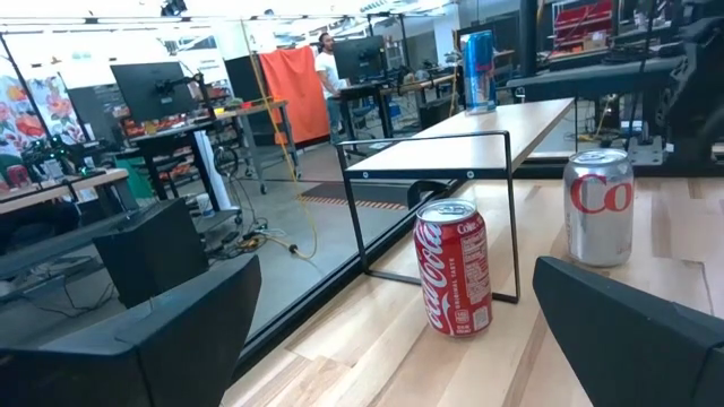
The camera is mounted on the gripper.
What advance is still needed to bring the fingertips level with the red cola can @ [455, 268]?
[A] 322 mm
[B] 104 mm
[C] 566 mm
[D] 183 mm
[D]
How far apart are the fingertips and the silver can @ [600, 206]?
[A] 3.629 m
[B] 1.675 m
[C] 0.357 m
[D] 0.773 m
[C]
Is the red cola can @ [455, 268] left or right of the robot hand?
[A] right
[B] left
[A]
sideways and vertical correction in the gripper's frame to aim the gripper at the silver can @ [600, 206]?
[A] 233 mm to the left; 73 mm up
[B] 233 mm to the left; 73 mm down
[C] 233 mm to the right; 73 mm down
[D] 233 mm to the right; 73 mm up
[C]
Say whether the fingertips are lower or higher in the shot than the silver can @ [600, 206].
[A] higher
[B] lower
[B]
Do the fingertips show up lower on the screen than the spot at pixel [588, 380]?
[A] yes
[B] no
[B]
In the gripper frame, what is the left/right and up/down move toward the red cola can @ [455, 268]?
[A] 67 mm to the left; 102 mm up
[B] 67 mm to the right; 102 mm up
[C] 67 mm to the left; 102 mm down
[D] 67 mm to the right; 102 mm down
[D]
